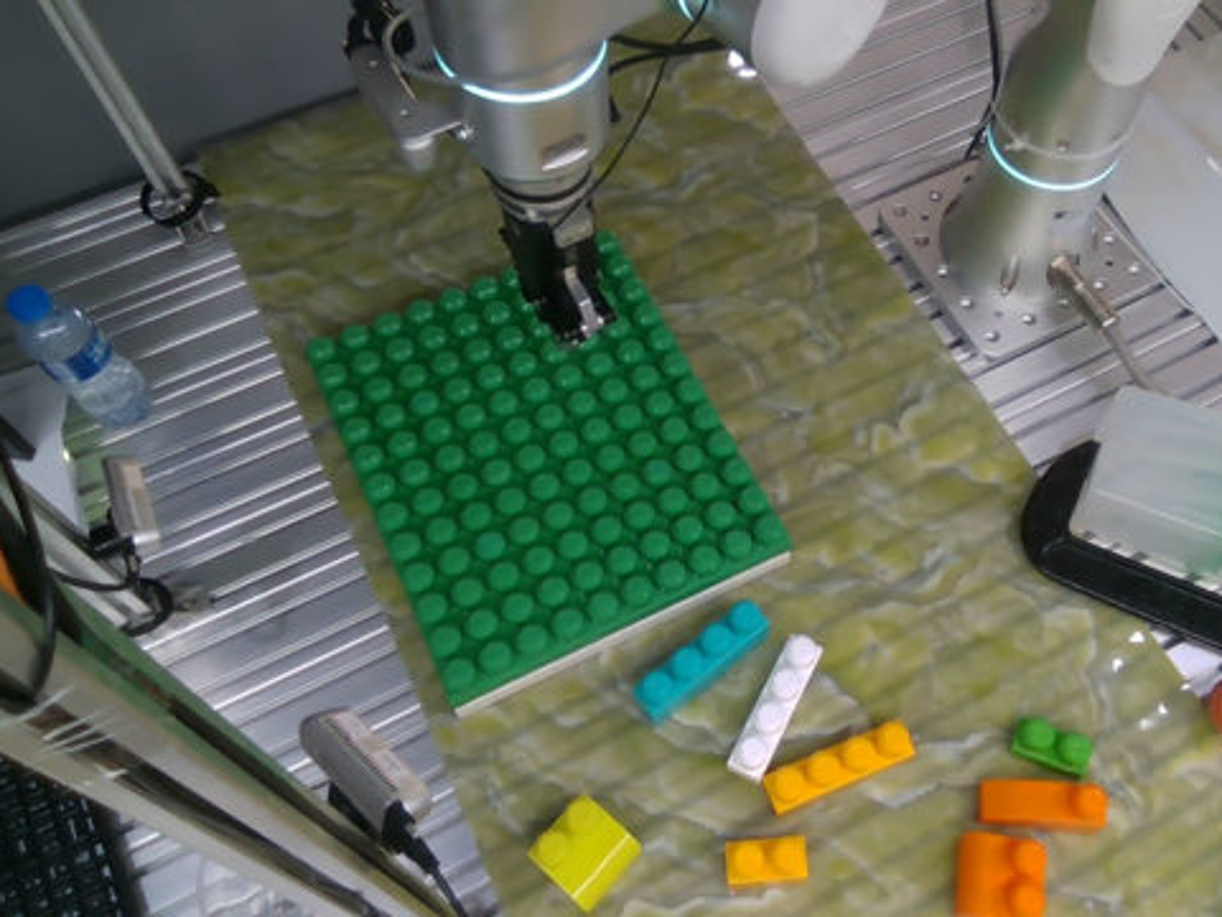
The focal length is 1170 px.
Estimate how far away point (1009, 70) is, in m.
1.03
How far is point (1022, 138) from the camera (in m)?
1.05
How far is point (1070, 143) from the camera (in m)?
1.03
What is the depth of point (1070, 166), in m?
1.06
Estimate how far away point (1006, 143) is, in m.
1.07
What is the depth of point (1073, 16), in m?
0.92
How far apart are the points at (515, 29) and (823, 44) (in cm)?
16.6
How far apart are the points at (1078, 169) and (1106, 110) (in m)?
0.07
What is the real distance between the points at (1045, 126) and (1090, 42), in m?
0.10
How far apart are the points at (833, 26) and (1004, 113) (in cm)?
46.4
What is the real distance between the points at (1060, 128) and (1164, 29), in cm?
12.0
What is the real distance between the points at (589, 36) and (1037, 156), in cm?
51.9
